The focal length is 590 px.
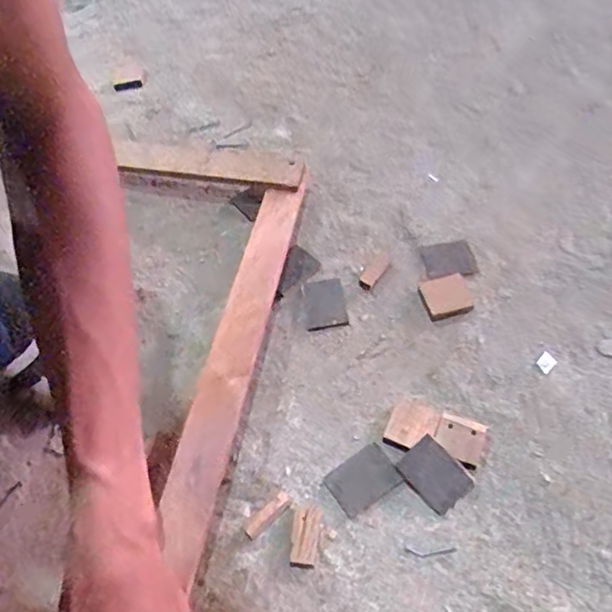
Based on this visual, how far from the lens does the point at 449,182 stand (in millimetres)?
583

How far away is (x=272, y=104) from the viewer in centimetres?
63.3

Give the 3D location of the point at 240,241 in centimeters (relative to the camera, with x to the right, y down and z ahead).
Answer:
(-6.3, -6.2, 56.2)

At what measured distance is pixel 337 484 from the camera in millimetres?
432

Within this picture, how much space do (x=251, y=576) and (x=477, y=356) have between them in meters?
0.242

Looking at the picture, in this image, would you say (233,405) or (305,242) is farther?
(305,242)

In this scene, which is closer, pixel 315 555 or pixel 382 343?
pixel 315 555

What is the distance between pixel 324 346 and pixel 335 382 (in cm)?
3.4

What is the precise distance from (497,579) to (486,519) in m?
0.039

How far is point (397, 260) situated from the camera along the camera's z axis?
0.538 meters

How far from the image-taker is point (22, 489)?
42.6cm

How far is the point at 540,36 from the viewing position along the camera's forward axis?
28.79 inches

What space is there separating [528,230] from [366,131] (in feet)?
0.680

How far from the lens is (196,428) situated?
0.422 m

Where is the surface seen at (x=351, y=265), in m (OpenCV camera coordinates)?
(0.042, -0.037, 0.539)

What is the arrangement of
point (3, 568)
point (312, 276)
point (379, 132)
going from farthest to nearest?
1. point (379, 132)
2. point (312, 276)
3. point (3, 568)

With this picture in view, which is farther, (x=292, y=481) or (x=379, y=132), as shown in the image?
(x=379, y=132)

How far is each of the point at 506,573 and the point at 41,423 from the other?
1.166 feet

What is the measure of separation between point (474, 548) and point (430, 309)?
0.194 meters

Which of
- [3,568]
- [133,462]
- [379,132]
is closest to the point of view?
[133,462]

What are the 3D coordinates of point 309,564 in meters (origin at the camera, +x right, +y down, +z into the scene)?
(0.002, 0.175, 0.397)

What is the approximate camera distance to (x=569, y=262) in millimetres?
530

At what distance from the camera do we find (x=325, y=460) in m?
0.443
